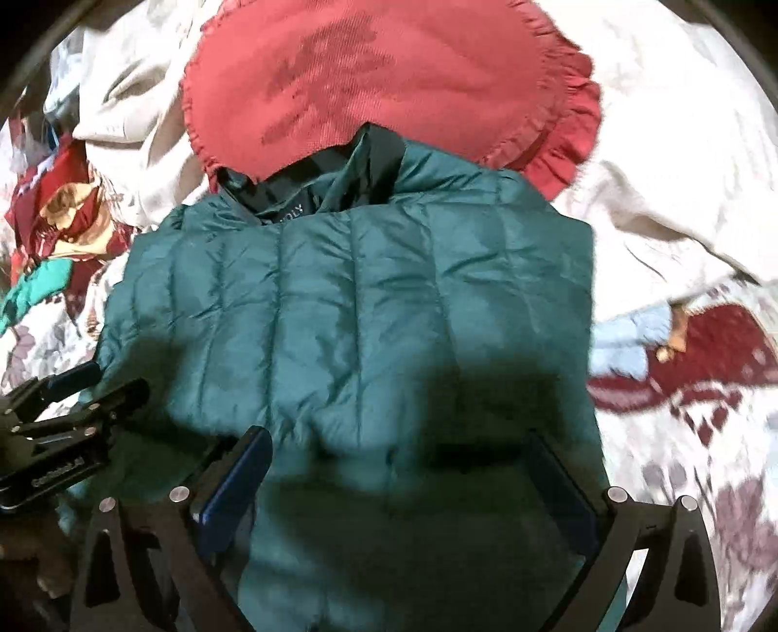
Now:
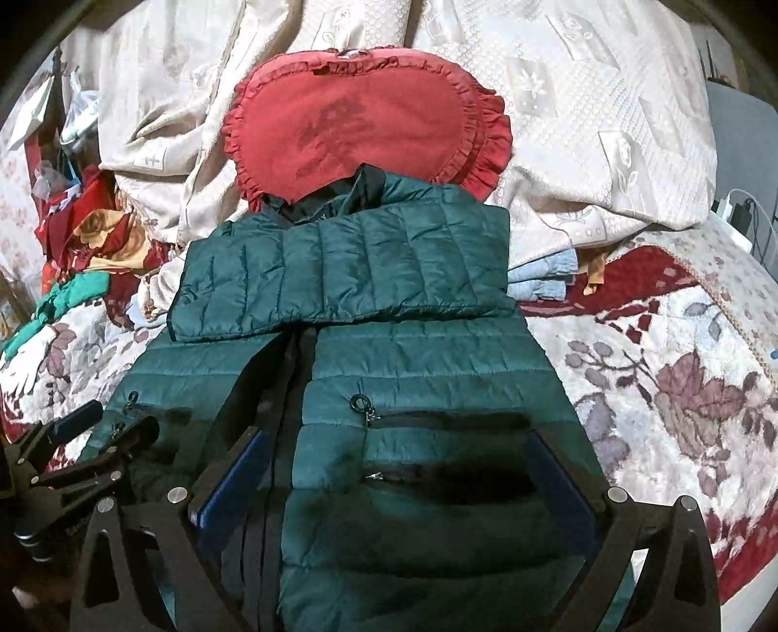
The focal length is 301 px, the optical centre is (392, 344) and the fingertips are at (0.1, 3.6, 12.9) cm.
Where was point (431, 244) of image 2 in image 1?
[478, 294]
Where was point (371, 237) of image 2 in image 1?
[368, 267]
